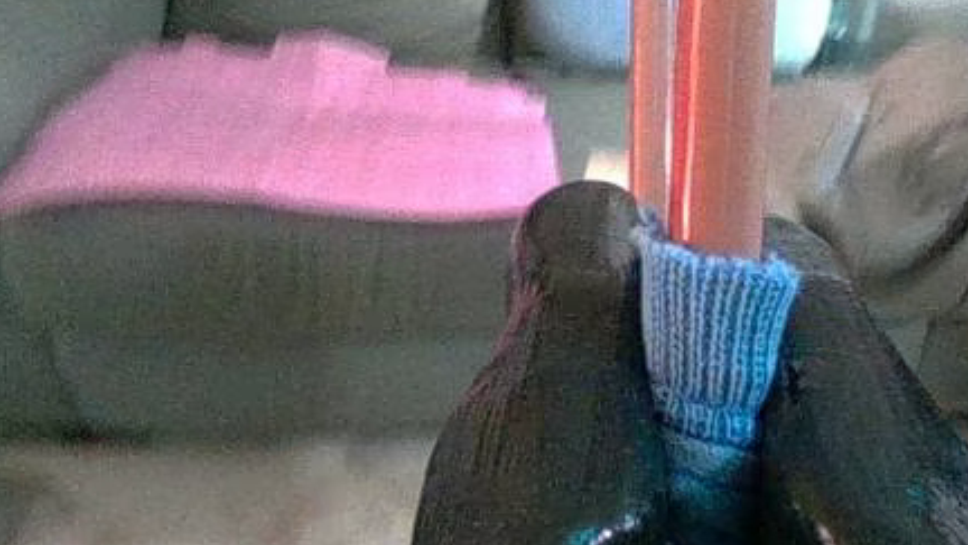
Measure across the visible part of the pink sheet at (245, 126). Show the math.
Real size ~ 56.6 cm
Edge pixels: (41, 128), (549, 125)
Size in pixels = sqrt((549 - 41)**2 + (128 - 125)**2) = 508 px
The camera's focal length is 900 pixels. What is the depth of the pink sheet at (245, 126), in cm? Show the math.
Depth = focal length * real size / size in pixels = 900 * 56.6 / 508 = 100.3 cm
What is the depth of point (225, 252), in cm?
92.7
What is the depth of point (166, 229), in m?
0.91
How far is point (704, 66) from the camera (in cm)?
6.8
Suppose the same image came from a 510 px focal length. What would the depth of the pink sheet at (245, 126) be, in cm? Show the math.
Depth = focal length * real size / size in pixels = 510 * 56.6 / 508 = 56.8 cm
